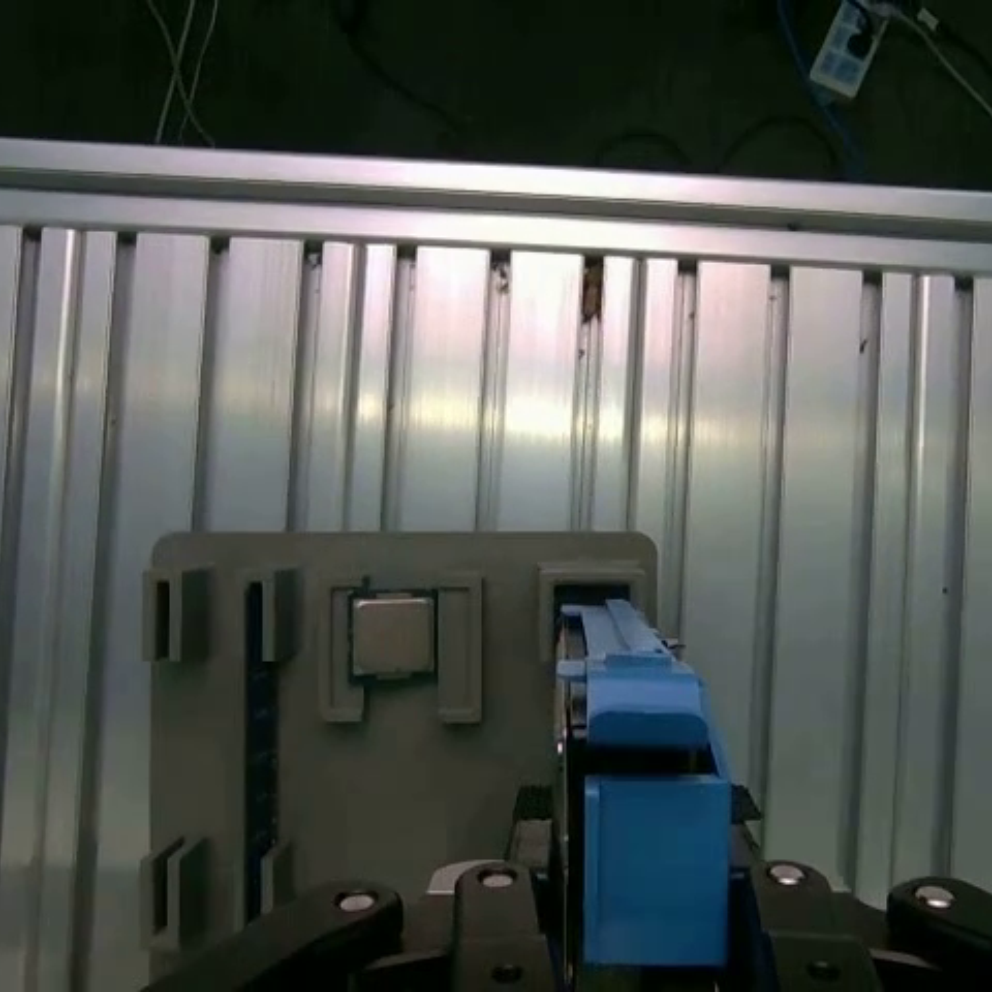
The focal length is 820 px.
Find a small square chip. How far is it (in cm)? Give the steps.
Location: (391, 633)
Opposite edges: (393, 594), (393, 678)
Size in pixels = 678 − 594 = 84 px
Real size ≈ 3.4 cm
Distance = focal length × real size / size in pixels = 820 × 3.4 / 84 = 33.2 cm
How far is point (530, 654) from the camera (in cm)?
33.5
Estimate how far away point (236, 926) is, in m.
0.311
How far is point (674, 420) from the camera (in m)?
0.352
